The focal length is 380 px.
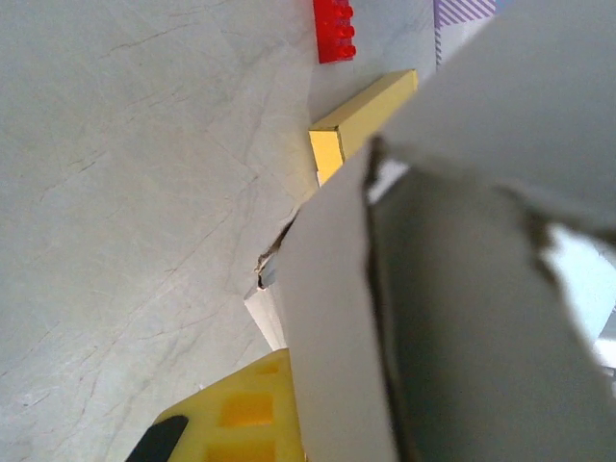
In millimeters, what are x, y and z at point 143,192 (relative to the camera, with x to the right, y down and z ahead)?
(-91, -22, 215)

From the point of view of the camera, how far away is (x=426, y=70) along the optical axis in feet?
1.920

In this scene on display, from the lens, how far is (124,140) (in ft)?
0.665

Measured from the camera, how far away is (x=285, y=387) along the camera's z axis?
2.84 inches

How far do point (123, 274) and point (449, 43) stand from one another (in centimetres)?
68.9

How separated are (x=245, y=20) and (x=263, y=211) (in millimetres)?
138

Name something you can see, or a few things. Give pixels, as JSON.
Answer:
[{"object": "box wall", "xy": [338, 318]}]

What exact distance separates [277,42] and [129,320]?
9.01 inches

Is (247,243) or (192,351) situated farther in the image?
(247,243)

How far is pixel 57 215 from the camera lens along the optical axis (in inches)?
7.06

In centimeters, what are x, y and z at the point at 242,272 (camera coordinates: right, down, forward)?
(-4.6, 3.1, 28.8)

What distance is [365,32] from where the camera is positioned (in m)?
0.410

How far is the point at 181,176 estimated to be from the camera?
9.25 inches

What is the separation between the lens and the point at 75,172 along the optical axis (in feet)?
0.604

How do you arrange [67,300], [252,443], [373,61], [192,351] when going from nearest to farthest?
[252,443]
[67,300]
[192,351]
[373,61]

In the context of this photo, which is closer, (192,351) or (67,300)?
(67,300)

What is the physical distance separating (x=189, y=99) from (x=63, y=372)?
0.167 meters

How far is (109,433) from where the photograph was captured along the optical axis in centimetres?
21.2
